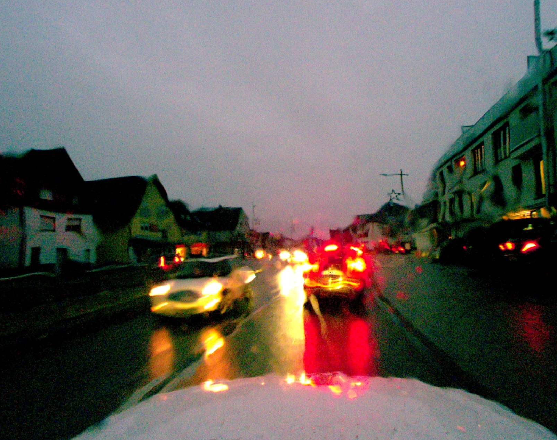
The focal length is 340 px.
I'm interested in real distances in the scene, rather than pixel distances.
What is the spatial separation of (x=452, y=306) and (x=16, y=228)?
118 feet

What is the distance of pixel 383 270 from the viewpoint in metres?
19.7

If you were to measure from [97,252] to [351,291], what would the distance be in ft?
141

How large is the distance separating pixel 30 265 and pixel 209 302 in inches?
1244

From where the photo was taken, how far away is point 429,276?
13.9 meters

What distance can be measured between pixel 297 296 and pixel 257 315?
2.80 metres

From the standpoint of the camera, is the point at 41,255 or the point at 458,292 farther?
the point at 41,255

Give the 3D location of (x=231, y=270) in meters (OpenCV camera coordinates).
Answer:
(-1.36, 1.51, 10.16)

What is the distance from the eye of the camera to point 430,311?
23.7 ft

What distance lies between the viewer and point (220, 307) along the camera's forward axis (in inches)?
327

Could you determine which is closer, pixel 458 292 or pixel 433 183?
pixel 458 292

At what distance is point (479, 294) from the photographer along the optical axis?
8.86 meters

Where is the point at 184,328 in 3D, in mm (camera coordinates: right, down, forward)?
(-2181, 2545, 8006)

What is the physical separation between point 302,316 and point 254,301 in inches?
149

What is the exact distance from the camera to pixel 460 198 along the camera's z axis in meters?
30.5

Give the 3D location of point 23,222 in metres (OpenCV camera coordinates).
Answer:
(-22.12, 0.38, 31.67)

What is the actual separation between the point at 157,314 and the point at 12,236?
30.4 meters

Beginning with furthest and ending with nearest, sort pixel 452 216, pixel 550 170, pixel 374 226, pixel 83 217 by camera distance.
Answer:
pixel 374 226
pixel 83 217
pixel 452 216
pixel 550 170

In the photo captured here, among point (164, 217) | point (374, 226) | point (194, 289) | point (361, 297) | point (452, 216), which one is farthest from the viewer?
point (374, 226)

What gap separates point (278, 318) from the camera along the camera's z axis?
24.5ft

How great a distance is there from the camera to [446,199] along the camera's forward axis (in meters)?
34.0

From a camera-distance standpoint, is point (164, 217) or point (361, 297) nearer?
point (361, 297)

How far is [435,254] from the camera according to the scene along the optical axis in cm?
2187
